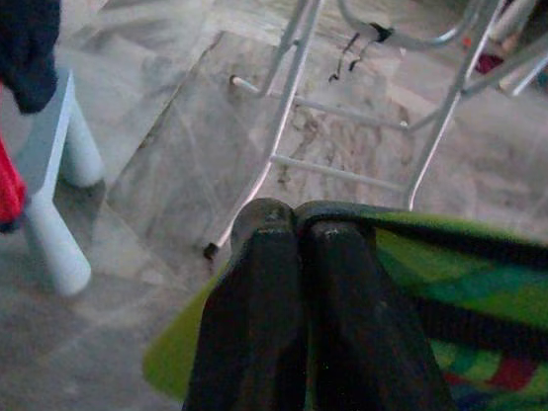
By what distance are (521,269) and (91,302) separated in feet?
2.579

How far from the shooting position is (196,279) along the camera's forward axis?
0.826m

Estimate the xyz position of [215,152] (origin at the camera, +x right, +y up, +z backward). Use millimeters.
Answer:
(-150, 135, -1021)

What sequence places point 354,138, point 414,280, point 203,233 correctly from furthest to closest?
1. point 354,138
2. point 203,233
3. point 414,280

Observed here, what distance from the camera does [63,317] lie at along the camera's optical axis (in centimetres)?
71.7

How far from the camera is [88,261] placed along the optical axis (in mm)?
785

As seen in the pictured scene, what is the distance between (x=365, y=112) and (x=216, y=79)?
0.483m

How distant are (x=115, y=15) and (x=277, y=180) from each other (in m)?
0.762

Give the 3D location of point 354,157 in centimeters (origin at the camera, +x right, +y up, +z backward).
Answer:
(22.9, 13.7, -114.6)

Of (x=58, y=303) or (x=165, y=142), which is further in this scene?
(x=165, y=142)

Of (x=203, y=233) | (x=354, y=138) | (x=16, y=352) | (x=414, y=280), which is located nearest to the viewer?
(x=414, y=280)

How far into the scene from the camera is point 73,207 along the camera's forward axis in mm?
840

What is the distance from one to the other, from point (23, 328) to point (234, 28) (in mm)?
1104

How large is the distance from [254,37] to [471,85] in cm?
80.5

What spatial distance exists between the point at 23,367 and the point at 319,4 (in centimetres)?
81.1

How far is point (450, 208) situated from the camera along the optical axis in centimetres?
113.3

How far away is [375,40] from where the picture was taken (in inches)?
30.22

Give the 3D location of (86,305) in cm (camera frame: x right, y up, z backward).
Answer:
(-34.6, -18.5, -73.9)

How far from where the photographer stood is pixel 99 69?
107.8 centimetres

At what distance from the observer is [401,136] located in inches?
49.57

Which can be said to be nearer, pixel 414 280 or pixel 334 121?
pixel 414 280

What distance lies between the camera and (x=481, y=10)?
732 millimetres

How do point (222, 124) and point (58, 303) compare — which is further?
point (222, 124)
